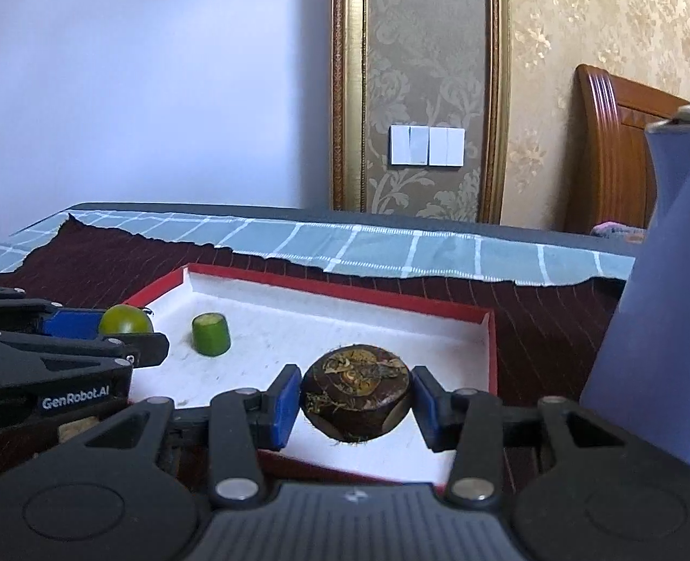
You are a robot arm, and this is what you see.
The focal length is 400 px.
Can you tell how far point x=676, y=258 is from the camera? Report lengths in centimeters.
around 16.3 centimeters
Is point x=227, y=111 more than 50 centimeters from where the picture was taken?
yes
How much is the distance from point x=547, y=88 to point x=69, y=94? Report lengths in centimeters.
around 130.7 centimeters
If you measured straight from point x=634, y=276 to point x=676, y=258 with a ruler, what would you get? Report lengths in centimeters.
around 5.2 centimeters
